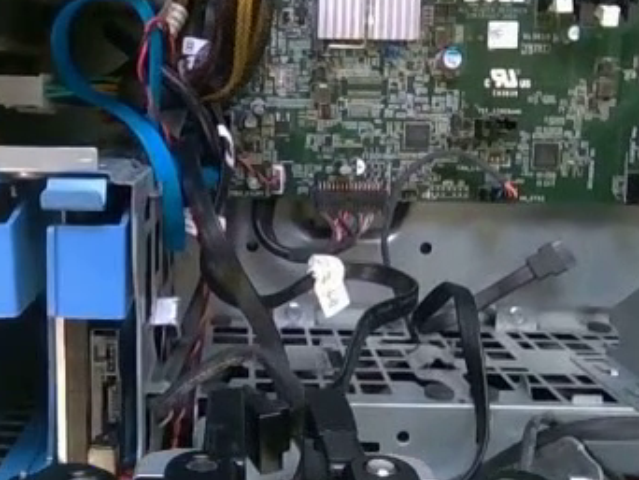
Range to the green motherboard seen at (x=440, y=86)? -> Its depth is about 33.1 cm.
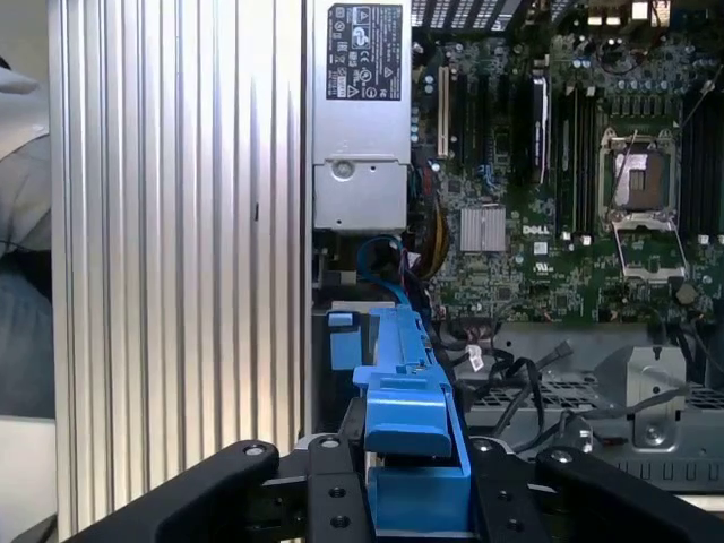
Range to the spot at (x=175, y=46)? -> Its depth is about 46.5 cm.
